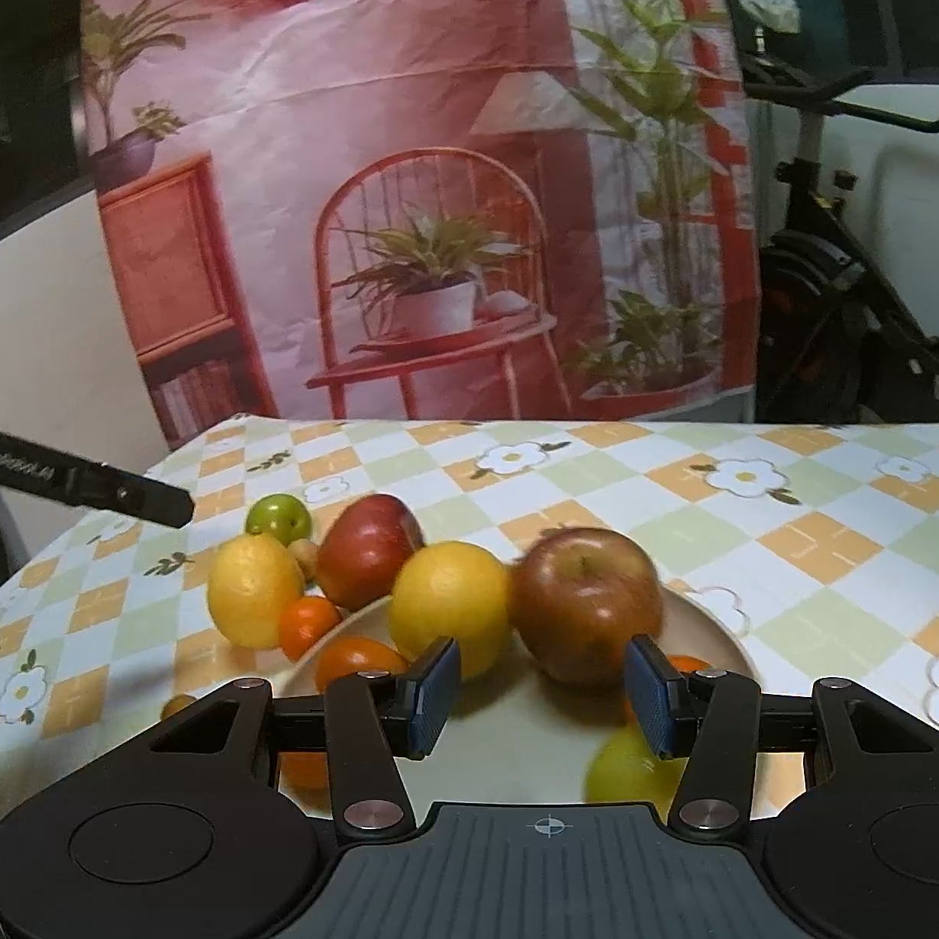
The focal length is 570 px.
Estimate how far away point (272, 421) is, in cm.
62.5
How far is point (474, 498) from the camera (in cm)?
39.5
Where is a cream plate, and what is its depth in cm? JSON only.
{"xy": [520, 740], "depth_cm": 21.1}
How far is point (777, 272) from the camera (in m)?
1.152
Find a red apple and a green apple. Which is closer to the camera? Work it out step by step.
Red apple: at (583, 592), depth ≈ 20.6 cm
Green apple: at (278, 515), depth ≈ 33.6 cm
Depths: 20.6 < 33.6
Answer: red apple
